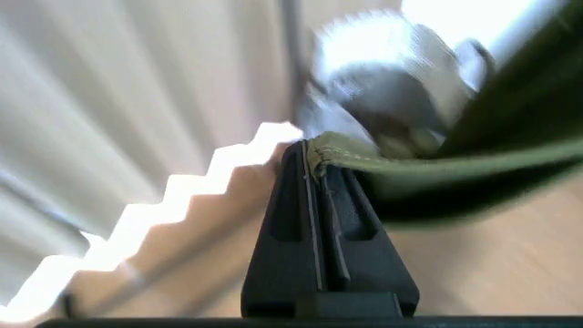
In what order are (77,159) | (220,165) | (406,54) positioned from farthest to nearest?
(220,165) → (406,54) → (77,159)

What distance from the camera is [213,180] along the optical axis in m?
1.021

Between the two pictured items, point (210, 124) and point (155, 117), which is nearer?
point (155, 117)

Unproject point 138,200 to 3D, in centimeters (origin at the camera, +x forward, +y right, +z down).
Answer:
(90.2, -45.6, 11.0)

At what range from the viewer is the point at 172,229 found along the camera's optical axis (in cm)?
92.5

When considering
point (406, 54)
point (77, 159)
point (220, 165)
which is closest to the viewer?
point (77, 159)

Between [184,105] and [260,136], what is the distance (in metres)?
0.323

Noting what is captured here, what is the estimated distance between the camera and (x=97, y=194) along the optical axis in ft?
2.677

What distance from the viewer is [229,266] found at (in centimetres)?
84.2

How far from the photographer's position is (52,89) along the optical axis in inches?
23.05

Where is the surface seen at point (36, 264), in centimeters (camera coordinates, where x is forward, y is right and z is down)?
(83.1, -70.6, 28.1)

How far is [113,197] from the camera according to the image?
2.789 ft

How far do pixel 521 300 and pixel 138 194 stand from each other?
3.541 ft

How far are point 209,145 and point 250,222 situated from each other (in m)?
0.282

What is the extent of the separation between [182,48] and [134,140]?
272mm

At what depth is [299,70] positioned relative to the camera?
97.6cm

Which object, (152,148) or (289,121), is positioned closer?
(152,148)

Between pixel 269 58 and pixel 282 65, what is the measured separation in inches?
2.38

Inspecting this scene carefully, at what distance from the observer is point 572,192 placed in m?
0.902

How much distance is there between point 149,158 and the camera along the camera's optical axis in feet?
2.770

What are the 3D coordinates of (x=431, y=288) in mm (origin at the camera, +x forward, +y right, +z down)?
(779, 379, 326)

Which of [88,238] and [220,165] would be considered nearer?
[88,238]

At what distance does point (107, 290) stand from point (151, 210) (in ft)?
0.809
